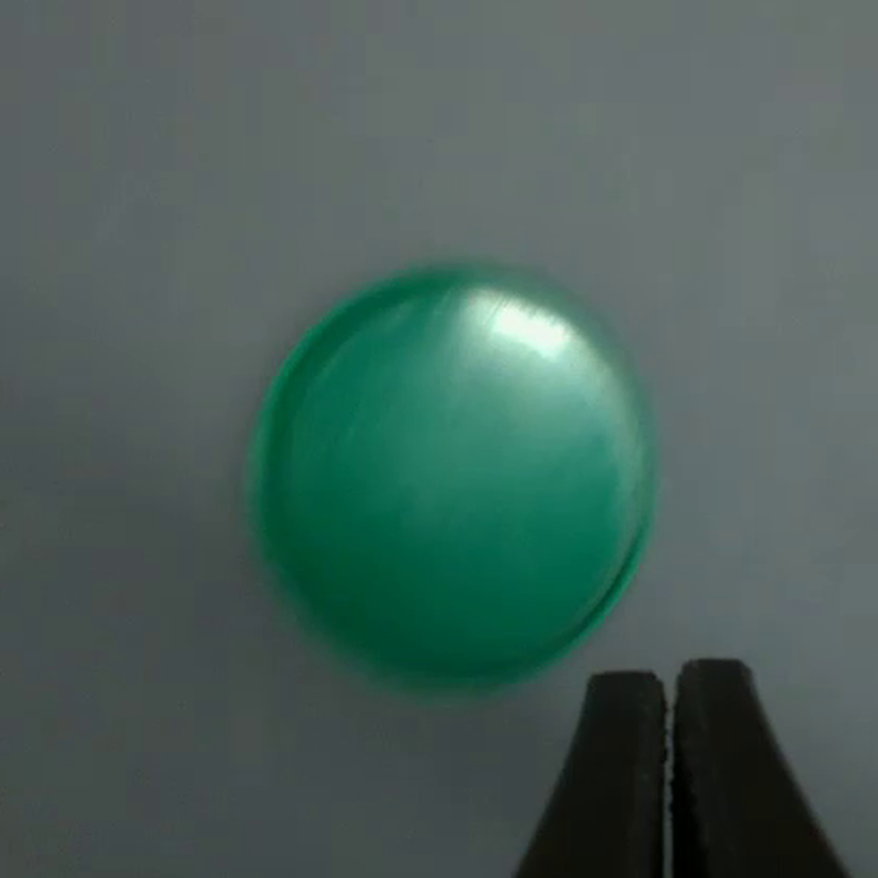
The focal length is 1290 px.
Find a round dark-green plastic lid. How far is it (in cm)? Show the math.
Pixel: (456, 458)
Edge pixels: (355, 299), (557, 654)
Size in the image = sqrt((557 - 355)**2 + (654 - 299)**2) = 408 px
Actual size ~ 8.9 cm
Distance = focal length * actual size / size in the image = 1290 * 8.9 / 408 = 28.1 cm
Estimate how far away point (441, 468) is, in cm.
28.4
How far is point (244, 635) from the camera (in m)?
0.290
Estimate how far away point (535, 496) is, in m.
0.283
